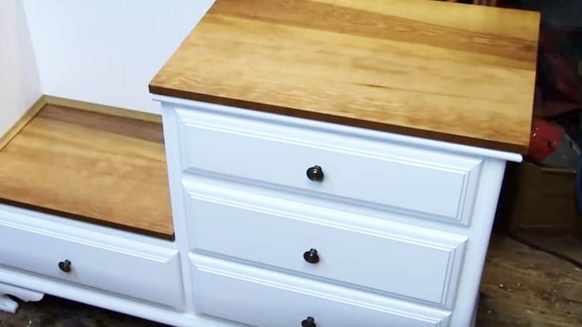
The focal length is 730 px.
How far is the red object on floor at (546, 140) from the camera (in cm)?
154.2
